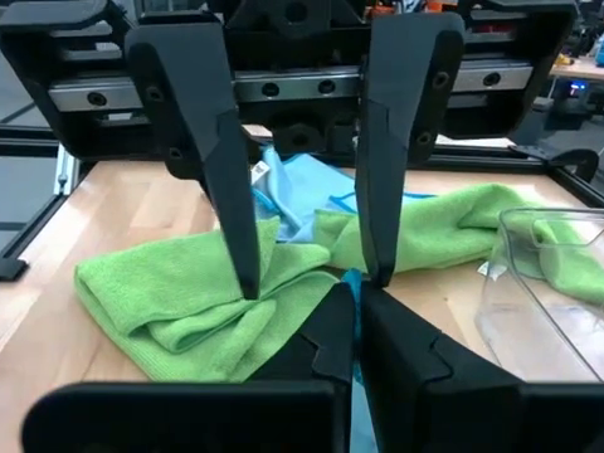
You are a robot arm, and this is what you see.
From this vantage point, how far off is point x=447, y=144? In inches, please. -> 27.9
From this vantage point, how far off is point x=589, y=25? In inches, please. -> 98.6
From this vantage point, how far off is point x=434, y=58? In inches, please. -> 4.9
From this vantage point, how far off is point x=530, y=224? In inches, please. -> 16.7
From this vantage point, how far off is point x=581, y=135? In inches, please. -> 117.6
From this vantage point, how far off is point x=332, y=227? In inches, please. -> 16.7
